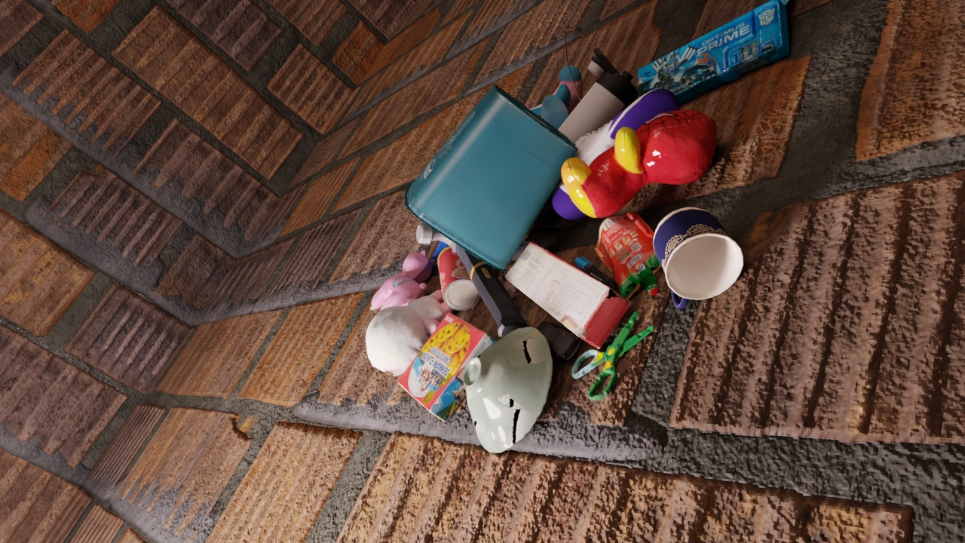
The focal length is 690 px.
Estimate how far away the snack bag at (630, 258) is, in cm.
91.8
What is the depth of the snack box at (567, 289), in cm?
97.4
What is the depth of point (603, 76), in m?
1.214
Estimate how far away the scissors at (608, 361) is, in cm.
85.6
